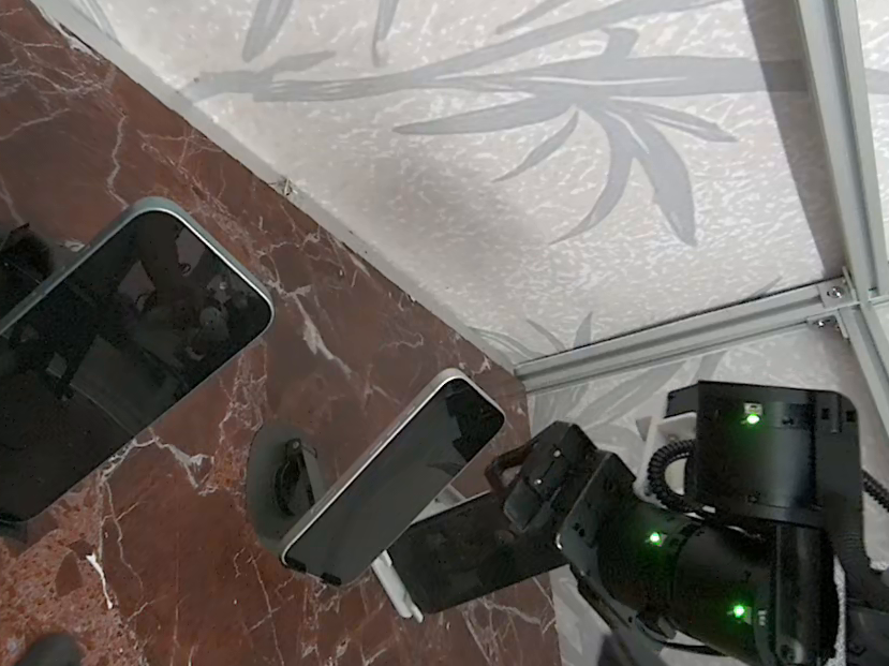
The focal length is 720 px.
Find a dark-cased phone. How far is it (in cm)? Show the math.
Position in the image: (447, 427)
Opposite edges: (303, 571), (482, 392)
Span in pixels = √((482 − 303)² + (571 − 392)²) = 253 px
Actual span ≈ 14.6 cm
Distance = focal length × actual span ÷ span in pixels = 720 × 14.6 ÷ 253 = 41.5 cm
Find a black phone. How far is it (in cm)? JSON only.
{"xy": [133, 324], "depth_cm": 26.5}
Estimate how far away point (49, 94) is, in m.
0.414
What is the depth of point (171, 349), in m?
0.275
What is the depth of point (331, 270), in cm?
61.0
